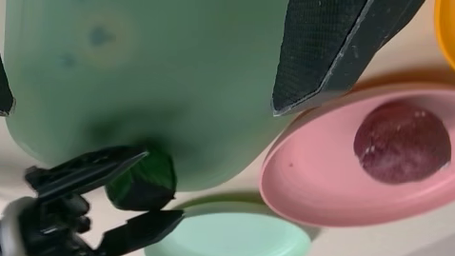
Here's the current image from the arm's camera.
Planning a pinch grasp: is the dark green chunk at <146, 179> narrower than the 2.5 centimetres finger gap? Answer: no
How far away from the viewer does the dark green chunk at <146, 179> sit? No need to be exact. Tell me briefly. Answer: I'd estimate 28 centimetres.
